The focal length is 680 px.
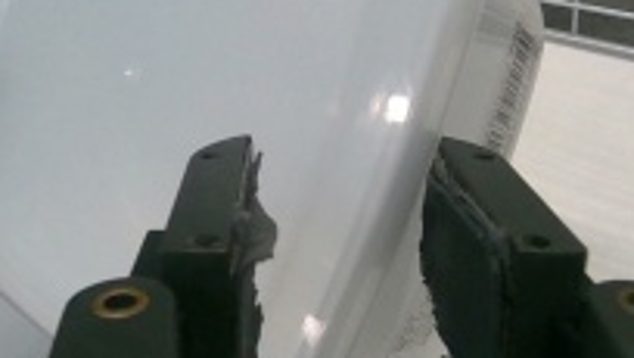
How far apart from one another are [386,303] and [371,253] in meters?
0.02

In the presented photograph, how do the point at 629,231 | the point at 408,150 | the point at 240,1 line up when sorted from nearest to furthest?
the point at 408,150, the point at 240,1, the point at 629,231

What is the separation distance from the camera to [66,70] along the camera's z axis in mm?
176

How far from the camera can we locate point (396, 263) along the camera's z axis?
116 mm

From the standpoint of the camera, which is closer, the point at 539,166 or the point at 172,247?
the point at 172,247

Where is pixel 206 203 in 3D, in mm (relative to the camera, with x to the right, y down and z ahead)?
(-14, 3, 85)

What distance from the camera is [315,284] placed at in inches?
4.33

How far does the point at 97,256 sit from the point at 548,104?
0.472 ft

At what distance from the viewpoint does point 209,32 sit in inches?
6.25

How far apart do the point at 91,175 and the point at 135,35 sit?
37 millimetres

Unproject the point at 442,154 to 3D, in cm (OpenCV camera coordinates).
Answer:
(1.9, -0.4, 10.5)

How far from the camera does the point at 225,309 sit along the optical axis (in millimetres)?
77

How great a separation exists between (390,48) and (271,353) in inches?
2.14

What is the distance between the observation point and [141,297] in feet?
0.23

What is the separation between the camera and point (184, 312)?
0.08 meters

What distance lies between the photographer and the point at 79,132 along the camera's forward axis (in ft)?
0.57

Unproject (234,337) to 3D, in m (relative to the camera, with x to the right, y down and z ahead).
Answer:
(-0.010, 0.018, 0.078)

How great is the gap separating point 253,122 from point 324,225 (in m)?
0.04

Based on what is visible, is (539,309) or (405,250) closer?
(539,309)

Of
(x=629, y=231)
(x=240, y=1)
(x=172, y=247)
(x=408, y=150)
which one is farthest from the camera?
(x=629, y=231)

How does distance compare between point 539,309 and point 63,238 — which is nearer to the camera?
point 539,309

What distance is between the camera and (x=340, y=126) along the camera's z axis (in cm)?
11.9

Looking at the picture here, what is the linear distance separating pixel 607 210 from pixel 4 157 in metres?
0.17
